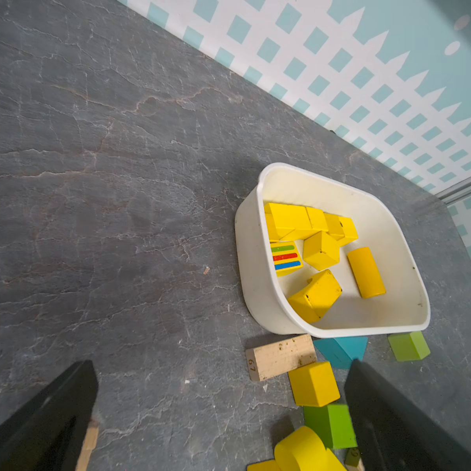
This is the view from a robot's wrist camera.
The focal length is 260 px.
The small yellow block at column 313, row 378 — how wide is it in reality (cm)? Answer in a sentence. The small yellow block at column 313, row 378 has a width of 4 cm.
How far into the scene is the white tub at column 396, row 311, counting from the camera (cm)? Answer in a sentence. From the viewpoint of this photo, the white tub at column 396, row 311 is 33 cm away.
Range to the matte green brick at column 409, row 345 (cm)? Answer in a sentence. Seen from the camera, the matte green brick at column 409, row 345 lies at a depth of 33 cm.
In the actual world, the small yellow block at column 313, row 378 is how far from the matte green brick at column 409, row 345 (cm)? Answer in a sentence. The small yellow block at column 313, row 378 and the matte green brick at column 409, row 345 sit about 19 cm from each other.
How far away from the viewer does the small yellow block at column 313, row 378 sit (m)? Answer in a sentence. The distance between the lens and the small yellow block at column 313, row 378 is 0.23 m.
